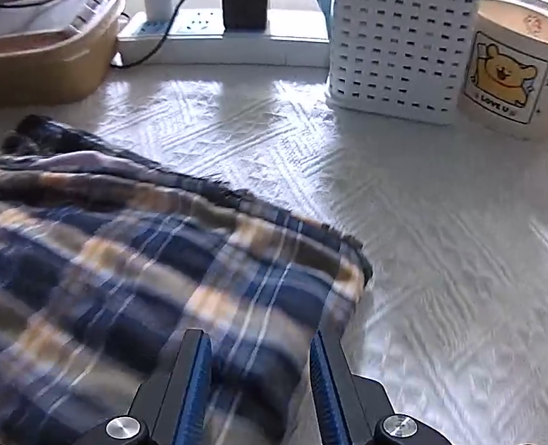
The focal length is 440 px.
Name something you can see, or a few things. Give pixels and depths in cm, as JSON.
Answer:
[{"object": "white basket", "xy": [404, 32], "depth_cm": 25.2}, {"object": "bear mug", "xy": [521, 72], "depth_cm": 25.4}]

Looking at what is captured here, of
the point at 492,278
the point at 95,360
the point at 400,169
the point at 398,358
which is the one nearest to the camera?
the point at 95,360

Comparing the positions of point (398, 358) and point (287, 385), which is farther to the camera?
point (398, 358)

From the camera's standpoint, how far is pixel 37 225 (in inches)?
6.35

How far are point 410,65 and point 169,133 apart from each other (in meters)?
0.167

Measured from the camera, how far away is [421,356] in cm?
17.3

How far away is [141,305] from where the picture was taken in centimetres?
14.1

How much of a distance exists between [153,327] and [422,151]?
208 millimetres

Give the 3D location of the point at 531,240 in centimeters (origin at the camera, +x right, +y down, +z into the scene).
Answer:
(14.6, 0.9, 21.8)

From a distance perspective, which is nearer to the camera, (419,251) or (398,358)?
(398,358)

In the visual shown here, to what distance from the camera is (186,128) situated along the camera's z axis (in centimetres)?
28.7

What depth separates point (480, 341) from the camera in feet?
0.580

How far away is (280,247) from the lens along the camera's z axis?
17.5cm

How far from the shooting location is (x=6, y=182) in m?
0.181

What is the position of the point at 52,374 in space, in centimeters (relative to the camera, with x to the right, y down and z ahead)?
(-6.9, 4.7, 11.9)

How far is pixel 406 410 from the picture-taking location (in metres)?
0.157

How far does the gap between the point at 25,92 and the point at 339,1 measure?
247 mm

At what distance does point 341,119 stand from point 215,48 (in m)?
0.129
